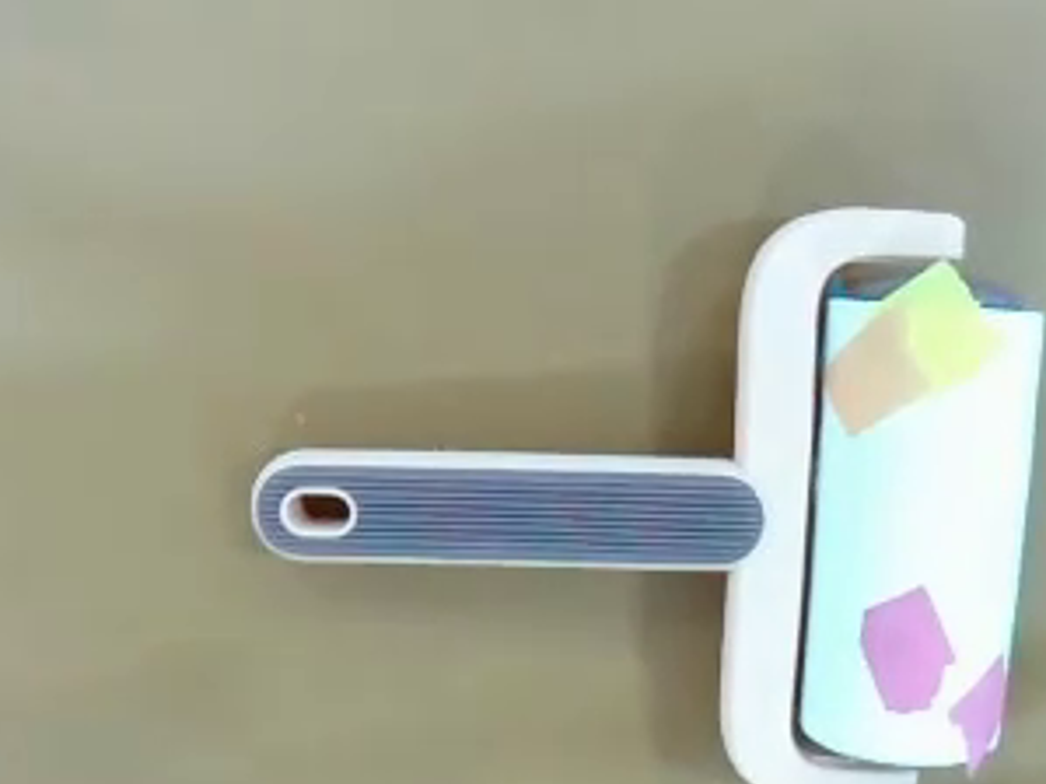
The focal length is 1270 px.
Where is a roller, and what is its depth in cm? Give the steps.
Position in the image: (865, 516)
Edges: (292, 451), (1023, 524)
Span in pixels = sqrt((1023 - 292)^2 + (524 - 451)^2) = 735 px
Physical span: about 15.4 cm
Distance from the camera = focal length * physical span / span in pixels = 1270 * 15.4 / 735 = 26.6 cm
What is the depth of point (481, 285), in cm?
27.8
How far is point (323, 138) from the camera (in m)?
0.265
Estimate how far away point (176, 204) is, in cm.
26.3
